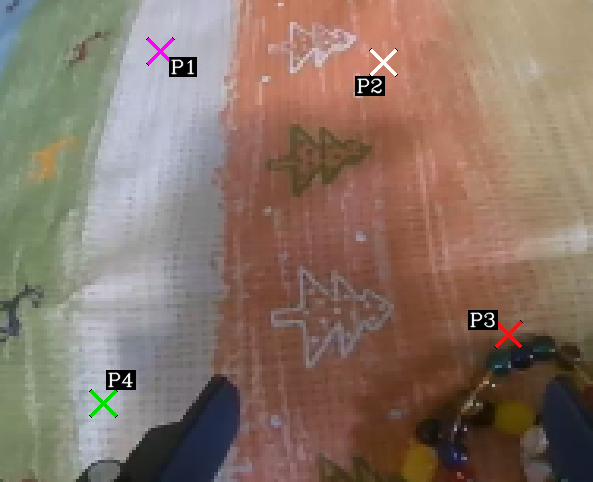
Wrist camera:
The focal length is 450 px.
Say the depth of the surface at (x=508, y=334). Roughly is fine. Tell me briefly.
The camera is 14 cm from the surface at (x=508, y=334).
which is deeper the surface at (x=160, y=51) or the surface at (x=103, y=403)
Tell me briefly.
The surface at (x=160, y=51) is the farther one.
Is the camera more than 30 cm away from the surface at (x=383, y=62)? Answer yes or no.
no
